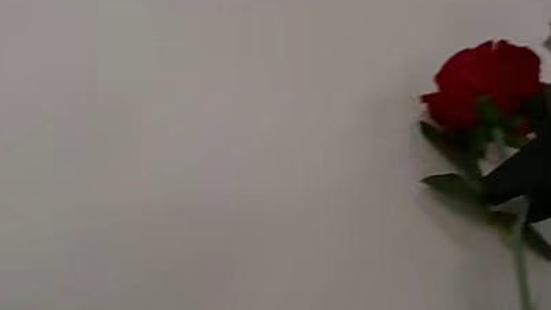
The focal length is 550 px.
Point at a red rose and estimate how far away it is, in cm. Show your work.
Pixel: (509, 77)
Opposite edges: (424, 100), (539, 68)
Size in the image = √((539 - 424)² + (100 - 68)²) = 119 px
Physical size ≈ 8.7 cm
Depth = focal length · physical size / size in the image = 550 · 8.7 / 119 = 40.2 cm
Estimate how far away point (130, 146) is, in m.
0.356
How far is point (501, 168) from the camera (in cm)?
37.0
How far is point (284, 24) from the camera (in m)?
0.470
